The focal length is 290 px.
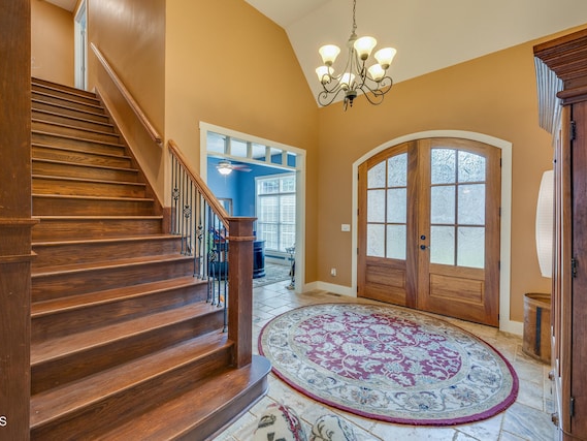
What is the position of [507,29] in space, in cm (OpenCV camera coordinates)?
(241, -216, 336)

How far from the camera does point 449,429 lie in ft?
6.20

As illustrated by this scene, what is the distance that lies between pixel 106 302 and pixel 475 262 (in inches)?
159

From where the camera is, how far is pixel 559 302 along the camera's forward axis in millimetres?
1689

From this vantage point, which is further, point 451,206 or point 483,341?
point 451,206

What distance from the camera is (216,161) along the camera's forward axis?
861 centimetres

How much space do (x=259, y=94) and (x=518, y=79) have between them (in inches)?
125

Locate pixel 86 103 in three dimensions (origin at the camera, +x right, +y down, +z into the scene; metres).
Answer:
(-3.13, -1.75, 4.23)

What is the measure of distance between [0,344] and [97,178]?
8.07ft

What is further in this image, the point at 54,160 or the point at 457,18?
the point at 457,18

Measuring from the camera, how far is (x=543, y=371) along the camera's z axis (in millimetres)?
2596

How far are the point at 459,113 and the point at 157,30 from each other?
380cm

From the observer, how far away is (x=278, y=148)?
177 inches

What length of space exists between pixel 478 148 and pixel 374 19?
213cm

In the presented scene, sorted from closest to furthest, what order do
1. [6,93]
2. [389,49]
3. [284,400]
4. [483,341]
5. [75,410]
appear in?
[6,93]
[75,410]
[284,400]
[389,49]
[483,341]

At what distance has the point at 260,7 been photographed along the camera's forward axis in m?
4.08

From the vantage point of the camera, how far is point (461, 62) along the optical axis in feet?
12.4

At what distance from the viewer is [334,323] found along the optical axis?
141 inches

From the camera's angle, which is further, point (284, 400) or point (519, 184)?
point (519, 184)

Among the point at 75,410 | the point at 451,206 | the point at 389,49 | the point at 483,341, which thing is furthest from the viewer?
the point at 451,206

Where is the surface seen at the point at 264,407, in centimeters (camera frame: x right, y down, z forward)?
(-21, 132, 203)

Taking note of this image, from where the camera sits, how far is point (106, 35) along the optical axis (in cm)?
436

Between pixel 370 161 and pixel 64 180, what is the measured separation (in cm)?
399
